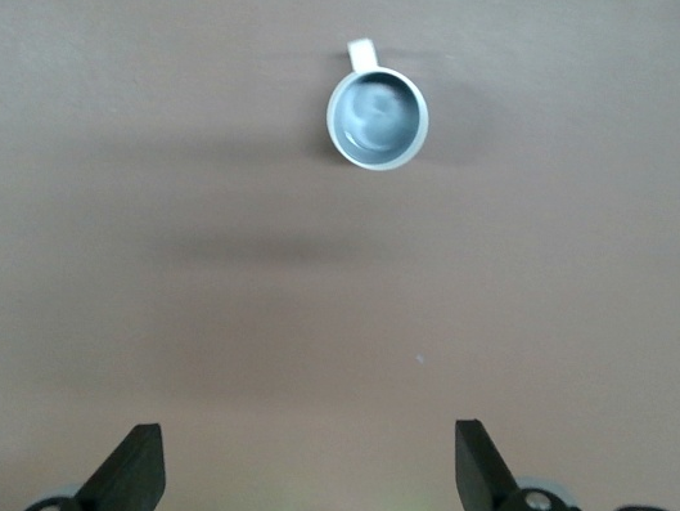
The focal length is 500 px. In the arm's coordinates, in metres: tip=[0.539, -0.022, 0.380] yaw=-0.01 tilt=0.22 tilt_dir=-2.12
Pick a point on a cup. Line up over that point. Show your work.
Cup: at (375, 111)
Where the gripper would land: (370, 197)
Error right in the image ≈ 0.005 m
Error up in the image ≈ 0.088 m
Image right, in the arm's axes = (cos(yaw), sin(yaw)) = (cos(-0.01), sin(-0.01)) = (1.000, -0.010)
Image up, in the arm's axes = (-sin(yaw), cos(yaw)) = (0.010, 1.000)
Move = error right · image right + error up · image up = 0.005 · (1.000, -0.010) + 0.088 · (0.010, 1.000) = (0.006, 0.088) m
Goal = tip + move = (0.539, -0.022) + (0.006, 0.088) = (0.545, 0.066) m
Length of the move = √(0.006² + 0.088²) = 0.088 m
Lined up to begin with (within 0.02 m)? 0.088 ≥ 0.02, so no
